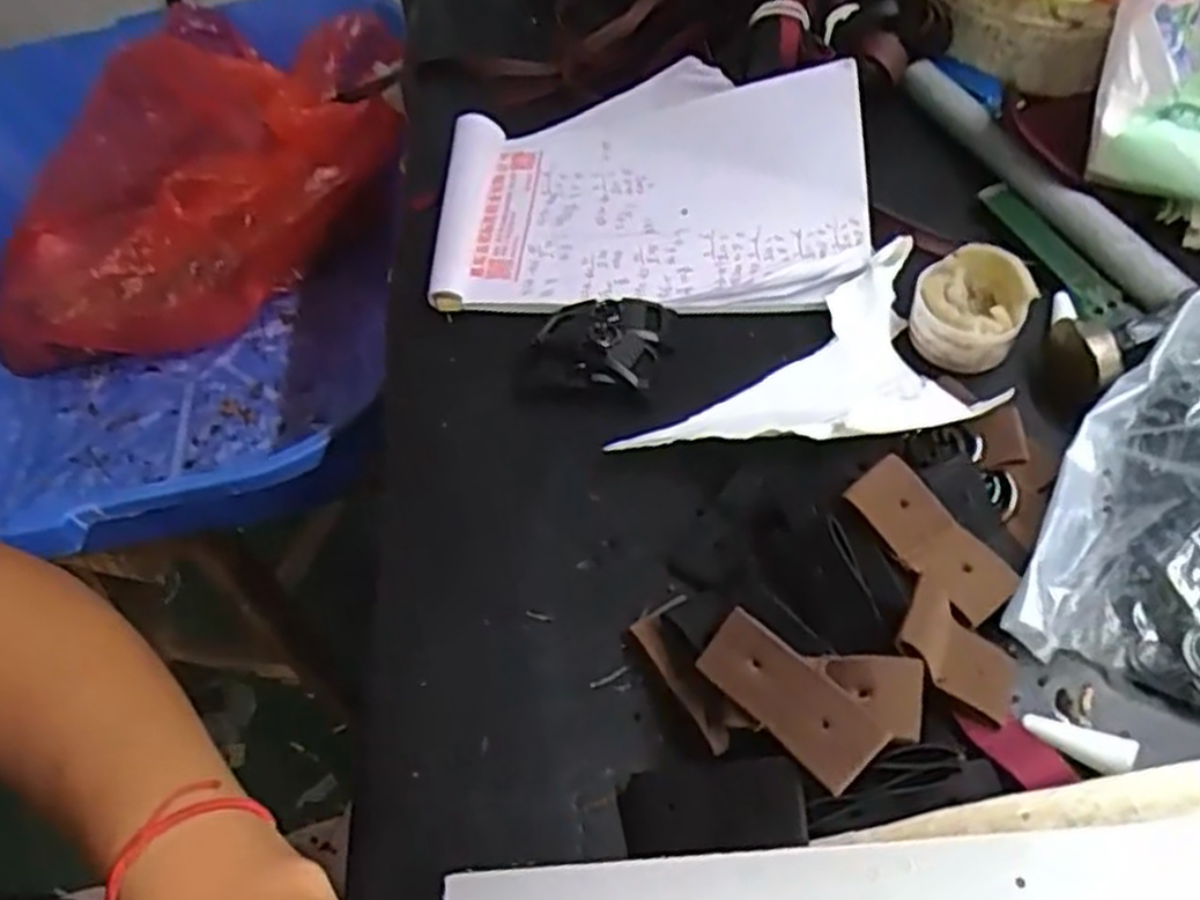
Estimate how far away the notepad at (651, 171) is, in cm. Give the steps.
Edge pixels: (445, 189), (869, 195)
Physical size ≈ 21.9 cm
Size in pixels = √((869 − 445)² + (195 − 189)²) = 424 px
Focal length ≈ 920 px
Depth = focal length × physical size ÷ size in pixels = 920 × 21.9 ÷ 424 = 47.5 cm
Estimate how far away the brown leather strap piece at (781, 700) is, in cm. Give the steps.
Edge pixels: (716, 631), (865, 766)
Physical size ≈ 6.3 cm
Size in pixels = √((865 − 716)² + (766 − 631)²) = 201 px
Depth = focal length × physical size ÷ size in pixels = 920 × 6.3 ÷ 201 = 28.8 cm
